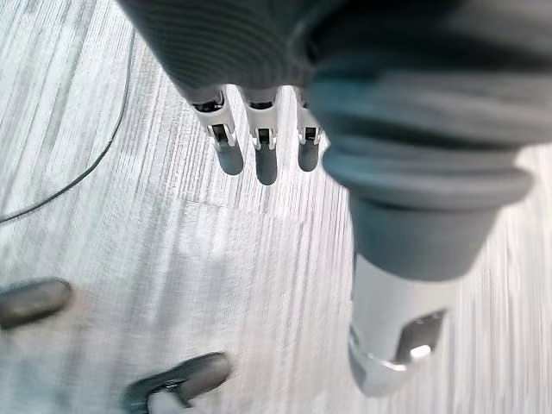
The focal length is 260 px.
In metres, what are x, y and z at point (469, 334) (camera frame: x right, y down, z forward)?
(0.647, 0.418, 0.896)

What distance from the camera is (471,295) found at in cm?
92.8

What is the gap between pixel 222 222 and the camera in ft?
1.806

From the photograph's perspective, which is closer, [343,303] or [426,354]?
[426,354]

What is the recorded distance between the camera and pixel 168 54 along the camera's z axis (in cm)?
6.1

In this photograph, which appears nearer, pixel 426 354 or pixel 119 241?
pixel 426 354

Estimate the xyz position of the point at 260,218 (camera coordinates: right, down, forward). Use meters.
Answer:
(-0.051, 0.011, 0.586)

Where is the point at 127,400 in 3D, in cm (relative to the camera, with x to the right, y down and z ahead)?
(-26.4, 31.7, 43.6)

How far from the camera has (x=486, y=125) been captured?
0.142 feet

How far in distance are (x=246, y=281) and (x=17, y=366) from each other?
0.380 metres

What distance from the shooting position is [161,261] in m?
0.493

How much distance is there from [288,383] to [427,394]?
1.589 feet

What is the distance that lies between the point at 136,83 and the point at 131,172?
0.593 ft

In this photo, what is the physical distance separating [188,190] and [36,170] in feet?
0.795

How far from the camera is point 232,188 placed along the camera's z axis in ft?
1.863

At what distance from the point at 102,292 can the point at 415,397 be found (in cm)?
84.0

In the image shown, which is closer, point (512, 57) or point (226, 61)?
point (512, 57)

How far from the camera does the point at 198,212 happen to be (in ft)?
1.748

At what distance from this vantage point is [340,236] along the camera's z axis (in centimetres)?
67.7

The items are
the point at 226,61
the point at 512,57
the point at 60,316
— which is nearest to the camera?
the point at 512,57

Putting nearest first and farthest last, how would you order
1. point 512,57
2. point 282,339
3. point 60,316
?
point 512,57 → point 60,316 → point 282,339

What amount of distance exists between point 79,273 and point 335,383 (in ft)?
1.925

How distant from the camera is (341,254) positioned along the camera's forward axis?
2.207ft
